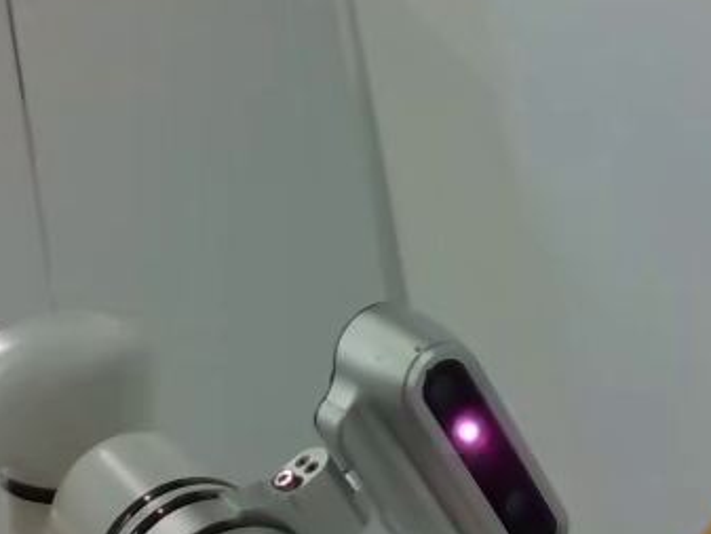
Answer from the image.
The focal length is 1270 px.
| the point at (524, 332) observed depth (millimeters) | 986 |
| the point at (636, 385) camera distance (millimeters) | 812 |
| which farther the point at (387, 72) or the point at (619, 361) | point at (387, 72) |
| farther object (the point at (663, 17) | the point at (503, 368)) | point at (503, 368) |
